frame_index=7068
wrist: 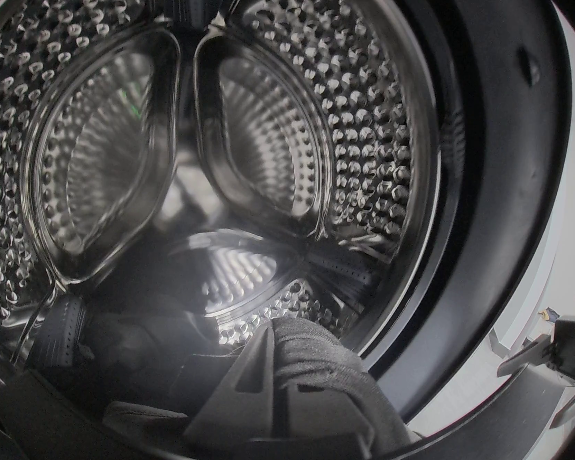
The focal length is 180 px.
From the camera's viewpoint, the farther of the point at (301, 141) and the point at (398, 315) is the point at (301, 141).
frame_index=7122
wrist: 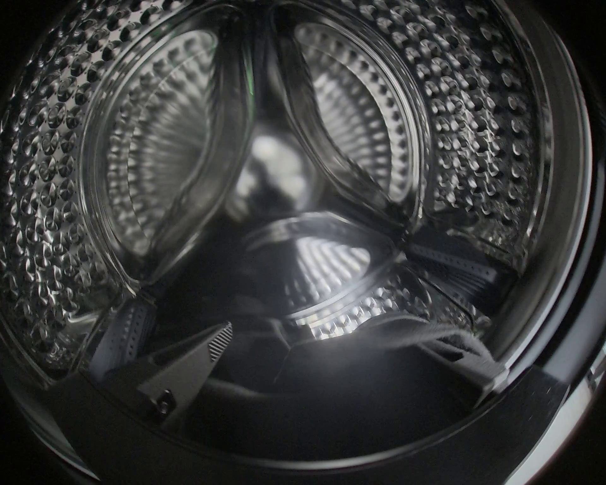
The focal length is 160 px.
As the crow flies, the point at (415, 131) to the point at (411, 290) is 0.268 m.
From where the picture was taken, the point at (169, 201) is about 0.137 m away.
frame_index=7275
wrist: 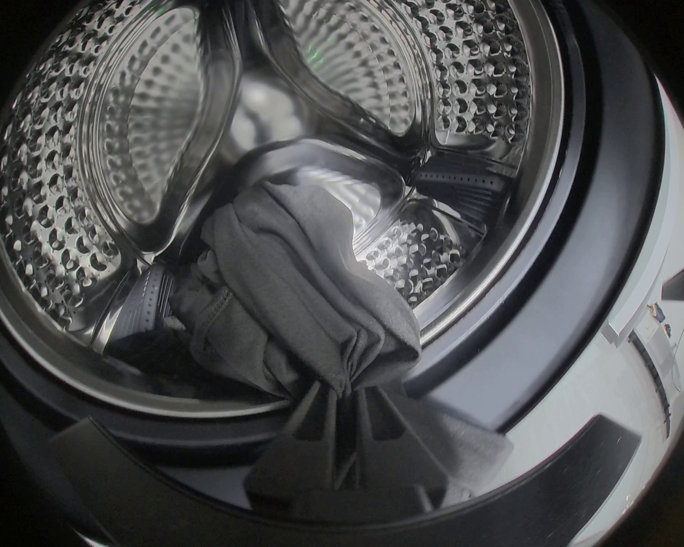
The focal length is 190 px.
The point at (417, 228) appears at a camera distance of 0.282 m.
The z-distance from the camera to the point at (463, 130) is 0.193 m.
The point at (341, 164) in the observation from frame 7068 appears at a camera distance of 0.308 m.
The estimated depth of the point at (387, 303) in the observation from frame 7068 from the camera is 0.148 m.
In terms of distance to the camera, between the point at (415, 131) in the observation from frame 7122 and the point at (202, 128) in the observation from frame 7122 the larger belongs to the point at (415, 131) in the observation from frame 7122.
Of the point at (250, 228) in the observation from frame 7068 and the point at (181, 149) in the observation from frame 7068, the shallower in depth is the point at (181, 149) in the observation from frame 7068.
